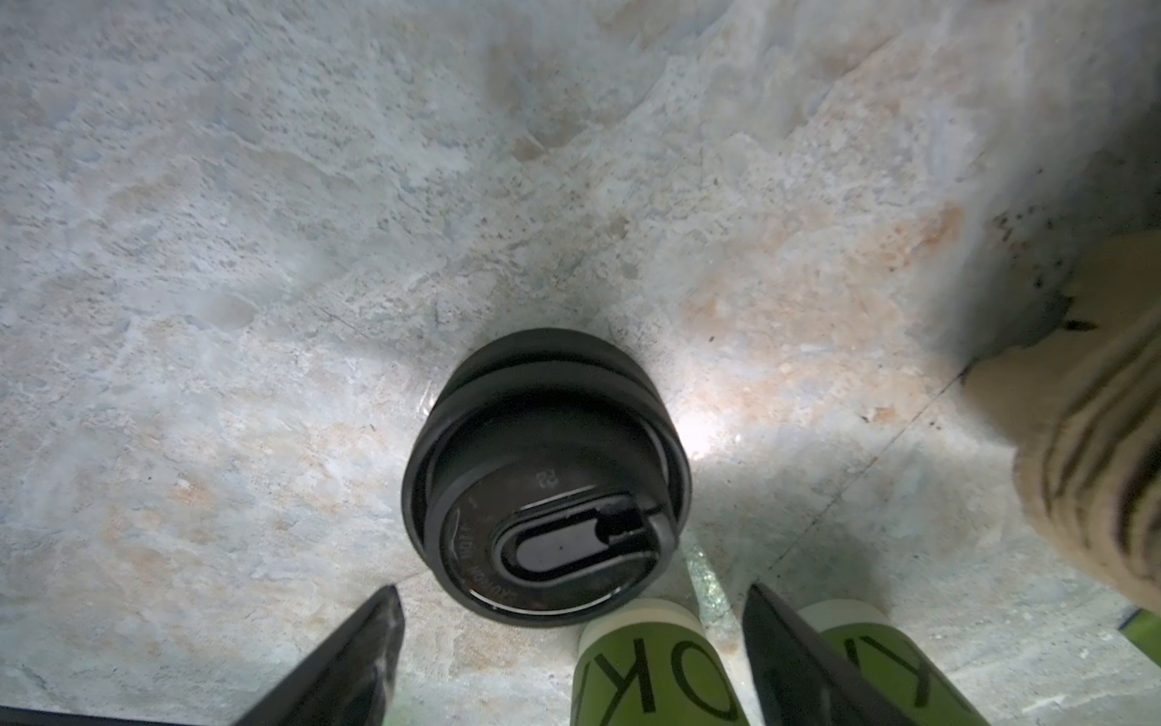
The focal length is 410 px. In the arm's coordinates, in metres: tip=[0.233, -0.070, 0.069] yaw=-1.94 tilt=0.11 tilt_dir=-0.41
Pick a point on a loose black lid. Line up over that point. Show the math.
Loose black lid: at (546, 484)
Where the gripper would land: (567, 538)
Error right in the picture: about -0.005 m
Error up in the picture: about 0.018 m
Picture right, in the arm's axes = (cos(yaw), sin(yaw)) = (cos(-1.94), sin(-1.94)) = (-0.361, -0.933)
Picture up, in the arm's axes = (-sin(yaw), cos(yaw)) = (0.933, -0.361)
Move = error right * picture right + error up * picture up = -0.005 * (-0.361, -0.933) + 0.018 * (0.933, -0.361) = (0.019, -0.002) m
Target = tip + move = (0.233, -0.070) + (0.019, -0.002) = (0.252, -0.072) m
Length of the move = sqrt(0.019^2 + (-0.002)^2) = 0.019 m
Lined up before the move (within 0.02 m)? 0.019 < 0.02, so yes
